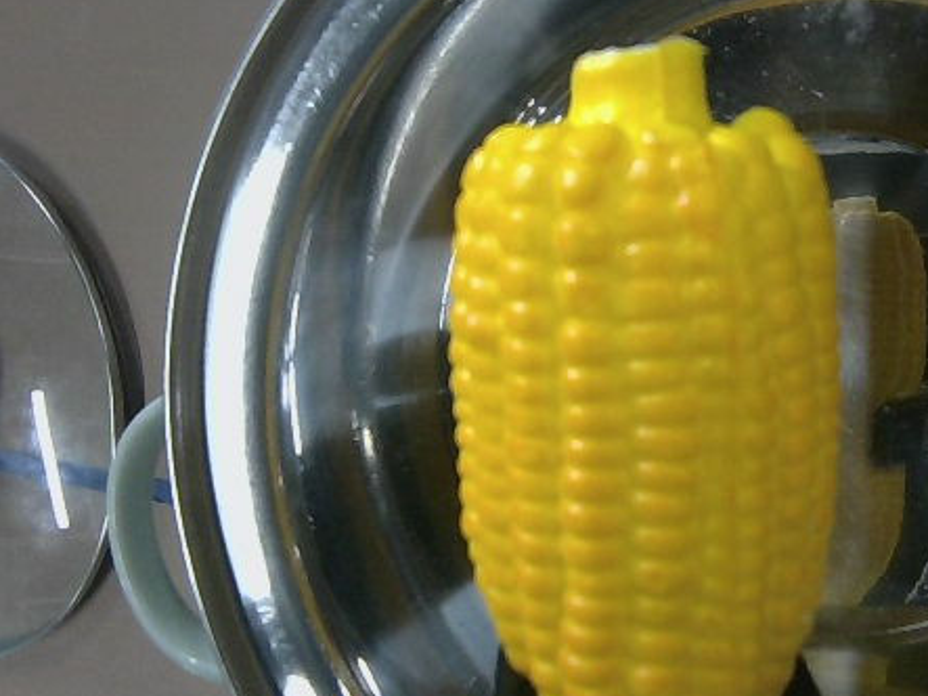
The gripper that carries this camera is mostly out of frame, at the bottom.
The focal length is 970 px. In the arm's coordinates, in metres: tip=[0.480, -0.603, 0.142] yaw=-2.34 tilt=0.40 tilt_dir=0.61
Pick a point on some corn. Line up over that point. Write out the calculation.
Corn: pixel (644, 323)
Where the gripper would land: (644, 678)
Error right in the picture ≈ 0.017 m
Error up in the picture ≈ 0.061 m
Picture right, in the arm's axes = (cos(yaw), sin(yaw)) = (cos(-2.34), sin(-2.34)) = (-0.696, -0.718)
Picture up, in the arm's axes = (-sin(yaw), cos(yaw)) = (0.718, -0.696)
Move = error right × picture right + error up × picture up = 0.017 × (-0.696, -0.718) + 0.061 × (0.718, -0.696) = (0.032, -0.055) m
Target = tip + move = (0.480, -0.603) + (0.032, -0.055) = (0.512, -0.658) m
Length of the move = √(0.032² + (-0.055)²) = 0.064 m
Already lined up (within 0.02 m)? 0.064 ≥ 0.02, so no
